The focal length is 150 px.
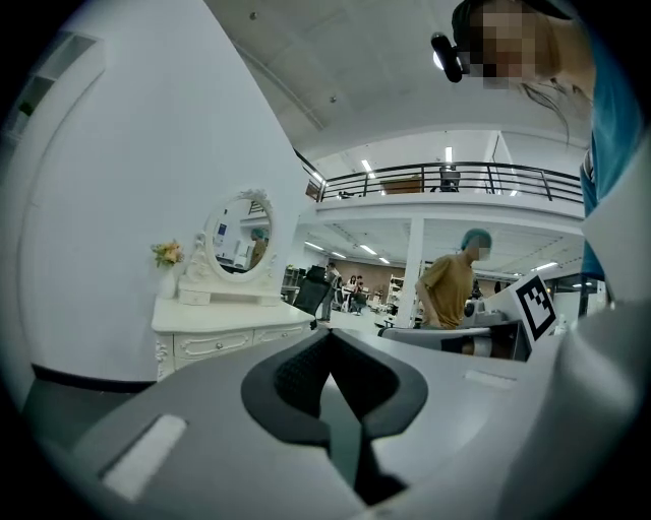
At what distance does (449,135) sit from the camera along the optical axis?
275.0 centimetres

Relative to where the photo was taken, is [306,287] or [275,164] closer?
[275,164]

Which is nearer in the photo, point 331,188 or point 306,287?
point 306,287

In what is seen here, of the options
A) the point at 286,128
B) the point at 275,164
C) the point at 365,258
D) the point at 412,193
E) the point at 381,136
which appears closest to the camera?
the point at 275,164

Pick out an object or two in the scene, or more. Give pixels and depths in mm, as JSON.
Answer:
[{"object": "table", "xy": [220, 330], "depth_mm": 560}]

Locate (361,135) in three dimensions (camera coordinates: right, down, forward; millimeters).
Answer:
(922, -3284, 3409)

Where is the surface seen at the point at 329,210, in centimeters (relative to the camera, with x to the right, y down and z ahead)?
(4.5, -112.6, 356.4)

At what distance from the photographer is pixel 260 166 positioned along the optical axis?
101.3cm

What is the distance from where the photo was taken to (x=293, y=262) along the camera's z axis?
4.78 m

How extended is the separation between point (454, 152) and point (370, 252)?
4.15m

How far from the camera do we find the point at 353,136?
11.533 feet

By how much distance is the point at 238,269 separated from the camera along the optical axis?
1021 millimetres

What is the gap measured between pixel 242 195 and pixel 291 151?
0.66 m

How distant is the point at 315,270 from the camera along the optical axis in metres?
2.10

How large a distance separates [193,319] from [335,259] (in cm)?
548.8

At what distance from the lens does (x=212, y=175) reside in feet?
2.49

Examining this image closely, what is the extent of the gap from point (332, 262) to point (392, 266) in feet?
7.91

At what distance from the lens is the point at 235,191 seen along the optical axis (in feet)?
2.96
